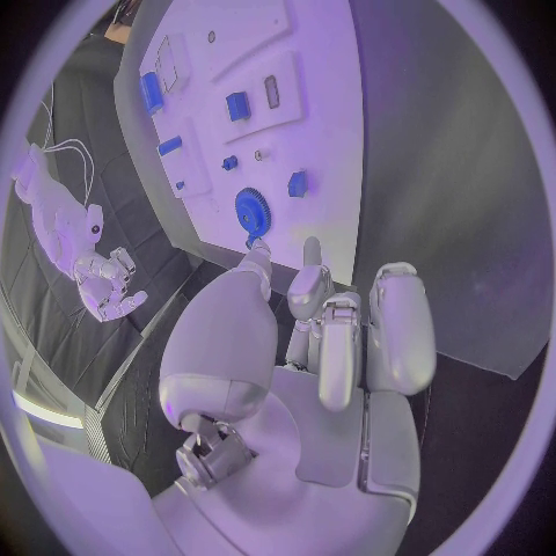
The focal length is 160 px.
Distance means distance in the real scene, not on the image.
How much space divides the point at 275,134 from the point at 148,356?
3.686ft

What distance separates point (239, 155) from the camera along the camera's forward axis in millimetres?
173

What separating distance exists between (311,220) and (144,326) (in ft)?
4.248

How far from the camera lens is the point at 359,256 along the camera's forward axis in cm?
16.9

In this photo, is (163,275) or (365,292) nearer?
(365,292)

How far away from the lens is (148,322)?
91.5 centimetres

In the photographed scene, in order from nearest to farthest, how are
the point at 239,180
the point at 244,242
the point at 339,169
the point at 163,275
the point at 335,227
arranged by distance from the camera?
the point at 339,169, the point at 335,227, the point at 239,180, the point at 244,242, the point at 163,275

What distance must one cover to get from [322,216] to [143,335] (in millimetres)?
1291

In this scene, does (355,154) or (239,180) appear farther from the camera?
(239,180)

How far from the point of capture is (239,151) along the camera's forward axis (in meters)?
0.168

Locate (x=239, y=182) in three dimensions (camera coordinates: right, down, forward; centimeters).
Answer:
(-5.9, -11.2, 20.1)

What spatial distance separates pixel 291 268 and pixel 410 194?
0.180 metres

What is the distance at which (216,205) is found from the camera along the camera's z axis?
263mm

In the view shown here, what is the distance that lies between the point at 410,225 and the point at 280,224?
0.508ft

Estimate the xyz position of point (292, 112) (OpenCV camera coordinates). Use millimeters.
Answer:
(11, -119, 107)

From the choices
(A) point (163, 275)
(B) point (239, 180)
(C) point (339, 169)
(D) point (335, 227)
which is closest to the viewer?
(C) point (339, 169)

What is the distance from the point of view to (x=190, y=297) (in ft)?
3.075

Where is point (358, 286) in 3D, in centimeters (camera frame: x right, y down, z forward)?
(10.5, 0.6, 19.4)

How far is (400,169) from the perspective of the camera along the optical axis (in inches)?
3.83

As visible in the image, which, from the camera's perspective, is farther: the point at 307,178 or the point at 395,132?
the point at 307,178

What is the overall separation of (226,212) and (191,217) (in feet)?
0.508

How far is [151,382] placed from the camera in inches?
24.53

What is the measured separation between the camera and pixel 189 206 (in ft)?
1.048
